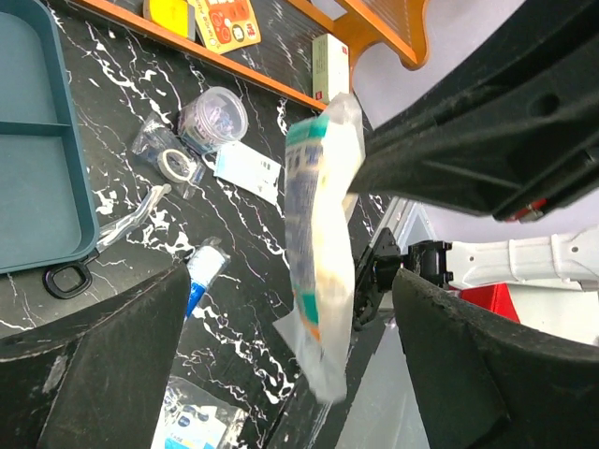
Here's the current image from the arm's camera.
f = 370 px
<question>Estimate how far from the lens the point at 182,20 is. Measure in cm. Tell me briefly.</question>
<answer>The point at 182,20 is at a depth of 39.6 centimetres.</answer>
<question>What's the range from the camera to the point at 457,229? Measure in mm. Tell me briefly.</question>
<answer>The range from the camera to the point at 457,229 is 866 millimetres.</answer>
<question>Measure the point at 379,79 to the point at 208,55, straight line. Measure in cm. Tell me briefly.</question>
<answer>The point at 208,55 lies at a distance from the point at 379,79 of about 42.9 centimetres.</answer>
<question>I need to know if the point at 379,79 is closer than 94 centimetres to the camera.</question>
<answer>Yes.</answer>
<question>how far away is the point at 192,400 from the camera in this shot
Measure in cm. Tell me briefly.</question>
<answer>Measured from the camera, the point at 192,400 is 36.0 centimetres away.</answer>
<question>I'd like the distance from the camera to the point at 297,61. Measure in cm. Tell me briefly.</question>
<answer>Measured from the camera, the point at 297,61 is 58.1 centimetres away.</answer>
